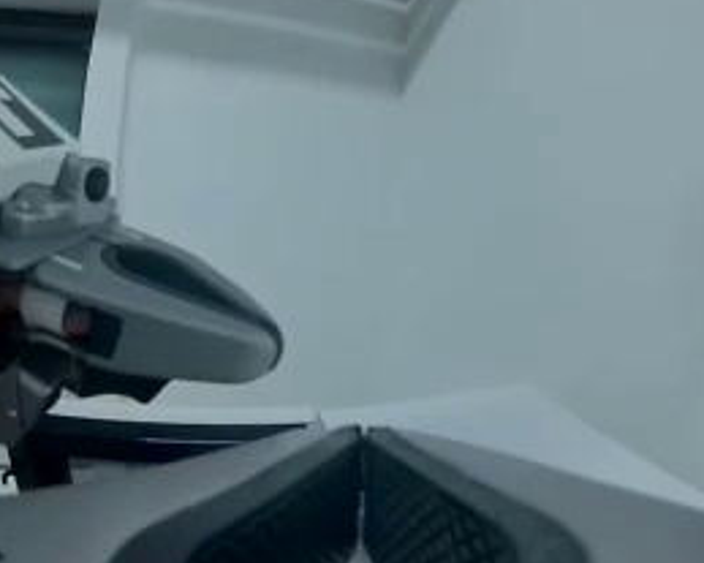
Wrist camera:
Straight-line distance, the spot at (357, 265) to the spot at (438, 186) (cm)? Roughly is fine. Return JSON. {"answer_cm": 42}
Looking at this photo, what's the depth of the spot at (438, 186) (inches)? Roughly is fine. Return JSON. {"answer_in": 47}
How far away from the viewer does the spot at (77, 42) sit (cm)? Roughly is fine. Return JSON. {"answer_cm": 110}
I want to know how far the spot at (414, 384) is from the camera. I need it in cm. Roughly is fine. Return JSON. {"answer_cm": 133}
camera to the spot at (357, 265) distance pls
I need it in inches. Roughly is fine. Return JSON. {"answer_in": 57}
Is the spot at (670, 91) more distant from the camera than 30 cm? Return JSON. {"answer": true}
